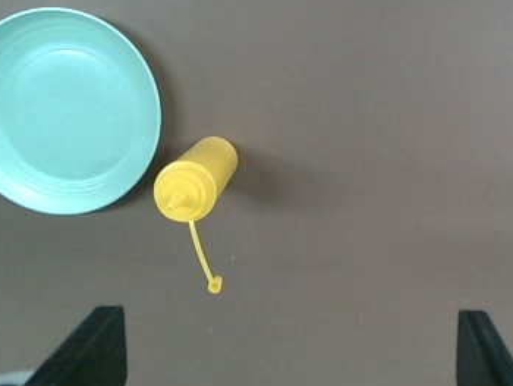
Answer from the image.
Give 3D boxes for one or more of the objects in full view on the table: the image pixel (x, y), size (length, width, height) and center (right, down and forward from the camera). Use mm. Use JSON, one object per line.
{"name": "yellow squeeze bottle", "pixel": [185, 191], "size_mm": [98, 48, 153], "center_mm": [-29, 1, 513]}

